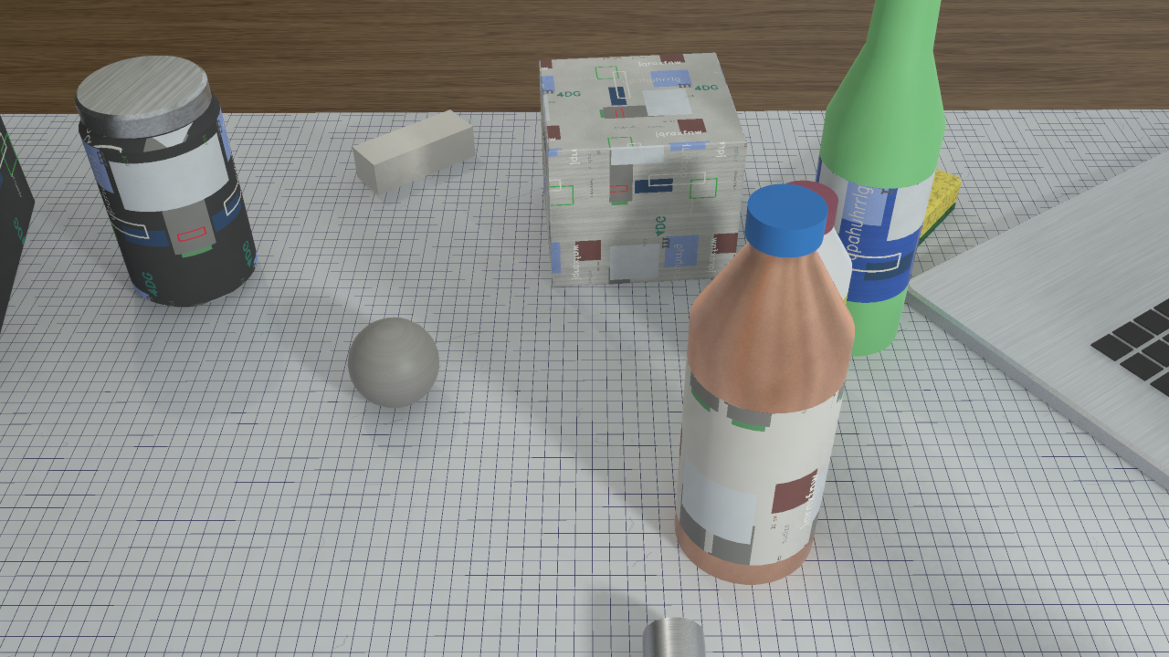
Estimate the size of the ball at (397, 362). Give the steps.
Physical size ≈ 4.7 cm
Edge pixels: (348, 362), (438, 362)
Size in the image = 438 − 348 = 90 px
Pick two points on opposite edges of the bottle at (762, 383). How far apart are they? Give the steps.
Physical size ≈ 6.4 cm
Edge pixels: (685, 368), (841, 399)
Size in the image = √((841 − 685)² + (399 − 368)²) = 159 px
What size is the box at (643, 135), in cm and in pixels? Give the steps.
Physical size ≈ 14.2 cm
Edge pixels: (640, 55), (650, 281)
Size in the image = √((650 − 640)² + (281 − 55)²) = 226 px
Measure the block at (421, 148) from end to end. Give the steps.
Physical size ≈ 8.6 cm
Edge pixels: (357, 174), (472, 129)
Size in the image = √((472 − 357)² + (174 − 129)²) = 123 px
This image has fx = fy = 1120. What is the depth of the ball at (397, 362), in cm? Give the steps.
Depth = focal length × physical size / size in the image = 1120 × 4.7 / 90 = 58.5 cm
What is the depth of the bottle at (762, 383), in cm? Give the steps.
Depth = focal length × physical size / size in the image = 1120 × 6.4 / 159 = 45.1 cm
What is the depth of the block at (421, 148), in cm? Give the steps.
Depth = focal length × physical size / size in the image = 1120 × 8.6 / 123 = 78.3 cm
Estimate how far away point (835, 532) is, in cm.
54.5
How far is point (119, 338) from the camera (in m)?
0.656
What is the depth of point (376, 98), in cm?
252.8
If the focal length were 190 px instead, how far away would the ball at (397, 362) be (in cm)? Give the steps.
Depth = focal length × physical size / size in the image = 190 × 4.7 / 90 = 9.9 cm
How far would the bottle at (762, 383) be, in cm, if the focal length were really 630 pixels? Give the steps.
Depth = focal length × physical size / size in the image = 630 × 6.4 / 159 = 25.4 cm
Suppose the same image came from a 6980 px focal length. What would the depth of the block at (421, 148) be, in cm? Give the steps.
Depth = focal length × physical size / size in the image = 6980 × 8.6 / 123 = 488.0 cm
